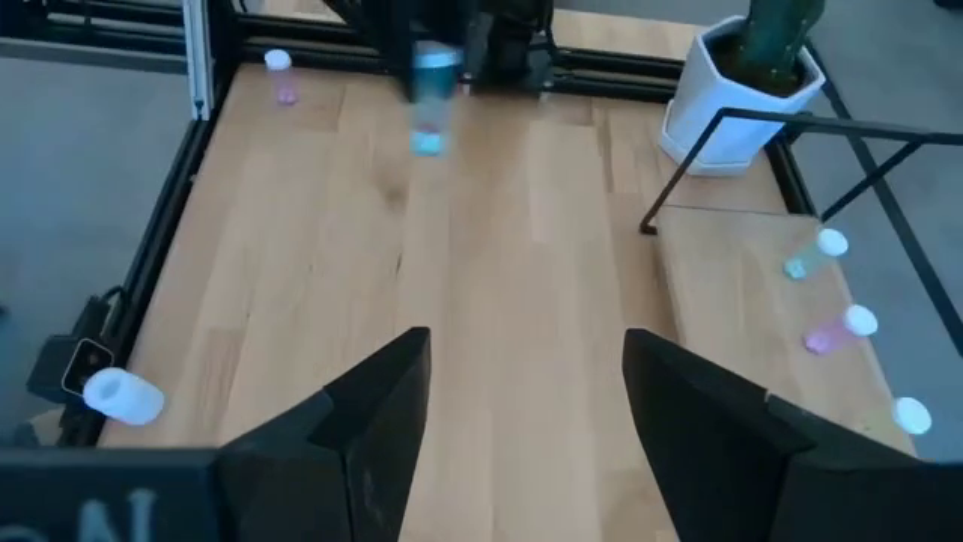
Question: Scanning the gripper right-to-left across the camera view, does it line up with the white cap at (911, 414) after or before crossing where it is now?
Answer: before

Question: Gust hitting the white cap at (911, 414) on its centre-facing side: would it move left or right in the photo?
Answer: right

Question: If the gripper pushed the pink bottle at (853, 324) sideways away from itself, which way would the pink bottle at (853, 324) slide, right or left, from the camera's view?
Answer: right

